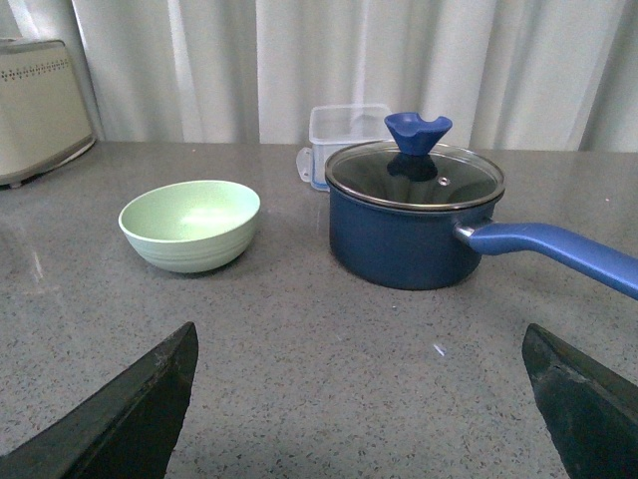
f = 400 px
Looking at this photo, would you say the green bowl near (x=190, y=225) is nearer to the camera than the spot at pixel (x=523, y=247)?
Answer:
No
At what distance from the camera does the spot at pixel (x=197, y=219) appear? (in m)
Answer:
0.443 meters
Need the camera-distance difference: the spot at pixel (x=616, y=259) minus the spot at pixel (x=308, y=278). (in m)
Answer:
-0.144 meters
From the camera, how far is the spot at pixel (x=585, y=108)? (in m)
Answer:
0.683 meters
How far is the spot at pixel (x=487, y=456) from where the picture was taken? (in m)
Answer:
0.226 meters
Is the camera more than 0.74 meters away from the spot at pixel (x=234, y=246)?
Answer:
No
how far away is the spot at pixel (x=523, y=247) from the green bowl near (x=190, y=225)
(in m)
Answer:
0.329 meters
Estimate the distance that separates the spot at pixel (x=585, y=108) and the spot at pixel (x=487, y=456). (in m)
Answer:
0.686 meters
